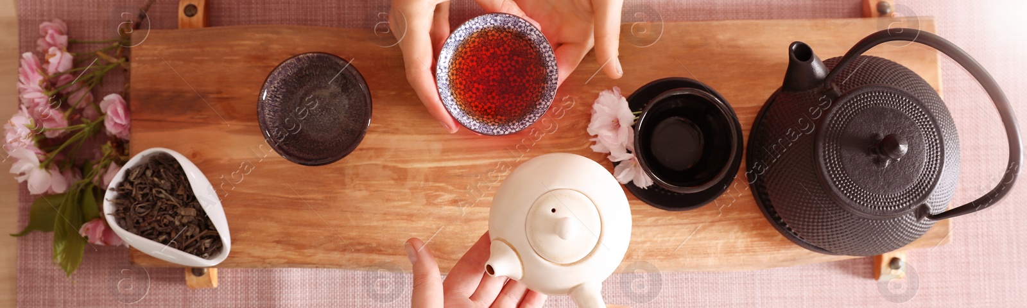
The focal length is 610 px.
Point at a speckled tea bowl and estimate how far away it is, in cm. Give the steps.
Pixel: (496, 74)
Edge pixels: (474, 131), (518, 18)
Size in the image = sqrt((518 - 474)**2 + (131 - 18)**2) = 121 px
True size ~ 8.7 cm
Depth = focal length * true size / size in the image = 610 * 8.7 / 121 = 43.9 cm
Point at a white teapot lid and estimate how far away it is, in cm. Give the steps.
Pixel: (563, 226)
Edge pixels: (529, 242), (597, 210)
Size in the image = sqrt((597 - 529)**2 + (242 - 210)**2) = 75 px
True size ~ 4.2 cm
Depth = focal length * true size / size in the image = 610 * 4.2 / 75 = 34.2 cm
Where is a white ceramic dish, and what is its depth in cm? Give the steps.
Pixel: (201, 197)
Edge pixels: (114, 176), (230, 249)
Size in the image = sqrt((230 - 114)**2 + (249 - 176)**2) = 137 px
True size ~ 9.6 cm
Depth = focal length * true size / size in the image = 610 * 9.6 / 137 = 42.7 cm
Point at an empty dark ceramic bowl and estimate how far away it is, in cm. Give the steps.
Pixel: (684, 143)
Edge pixels: (676, 77), (692, 208)
Size in the image = sqrt((692 - 676)**2 + (208 - 77)**2) = 132 px
True size ~ 9.1 cm
Depth = focal length * true size / size in the image = 610 * 9.1 / 132 = 42.1 cm
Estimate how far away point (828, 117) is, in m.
0.350
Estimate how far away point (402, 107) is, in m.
0.446
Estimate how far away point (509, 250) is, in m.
0.349
